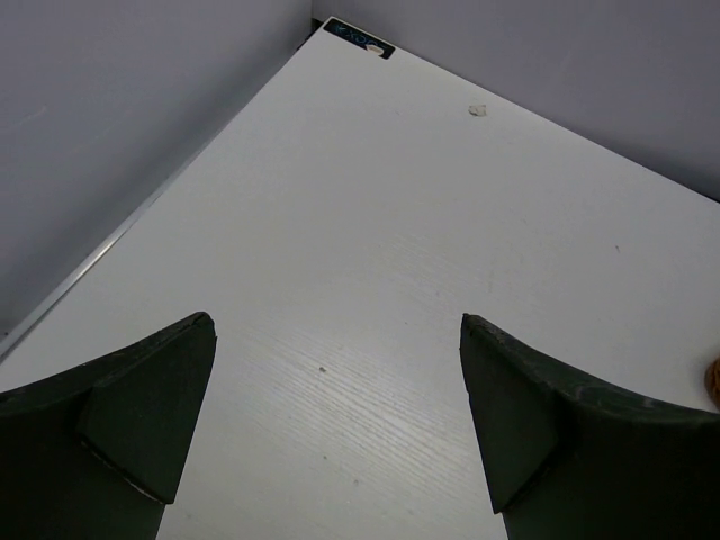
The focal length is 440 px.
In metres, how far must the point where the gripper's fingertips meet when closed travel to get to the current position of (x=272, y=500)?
0.291

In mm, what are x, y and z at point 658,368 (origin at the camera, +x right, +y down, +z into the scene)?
(344, 105, 489)

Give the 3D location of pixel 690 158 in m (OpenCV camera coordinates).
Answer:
(0.475, -0.163, 0.612)

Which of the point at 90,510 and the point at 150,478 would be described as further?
the point at 150,478

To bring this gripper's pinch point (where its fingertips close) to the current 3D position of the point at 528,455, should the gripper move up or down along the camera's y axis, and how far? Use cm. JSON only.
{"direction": "down", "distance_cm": 2.1}

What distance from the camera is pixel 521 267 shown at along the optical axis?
1.712 feet

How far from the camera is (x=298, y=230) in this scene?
49.7 cm

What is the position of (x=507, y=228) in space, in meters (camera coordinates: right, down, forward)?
(0.193, -0.056, 0.544)

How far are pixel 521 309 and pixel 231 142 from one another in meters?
0.397

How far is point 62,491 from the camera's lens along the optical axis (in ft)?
0.239

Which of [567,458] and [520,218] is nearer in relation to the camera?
[567,458]

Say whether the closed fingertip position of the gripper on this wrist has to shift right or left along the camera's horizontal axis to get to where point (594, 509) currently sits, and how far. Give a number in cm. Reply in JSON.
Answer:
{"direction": "right", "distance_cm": 4.4}

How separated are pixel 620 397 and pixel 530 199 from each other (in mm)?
540

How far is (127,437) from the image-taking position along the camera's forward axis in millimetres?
93

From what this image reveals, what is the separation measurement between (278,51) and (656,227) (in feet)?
1.943

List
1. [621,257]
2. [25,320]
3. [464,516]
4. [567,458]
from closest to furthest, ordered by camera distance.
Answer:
[567,458] < [464,516] < [25,320] < [621,257]

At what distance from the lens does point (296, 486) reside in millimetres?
380

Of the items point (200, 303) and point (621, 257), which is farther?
point (621, 257)

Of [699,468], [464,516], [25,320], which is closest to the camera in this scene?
[699,468]

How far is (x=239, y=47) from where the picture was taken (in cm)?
57.4

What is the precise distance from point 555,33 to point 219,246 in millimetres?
501

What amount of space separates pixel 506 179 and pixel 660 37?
0.233 metres

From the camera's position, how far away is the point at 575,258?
0.541 m

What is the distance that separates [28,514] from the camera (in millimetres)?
68

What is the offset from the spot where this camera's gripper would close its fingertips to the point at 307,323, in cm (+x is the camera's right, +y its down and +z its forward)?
(-3.9, 3.3, 30.0)

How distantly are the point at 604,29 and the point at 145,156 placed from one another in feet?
1.889

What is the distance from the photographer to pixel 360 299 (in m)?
0.469
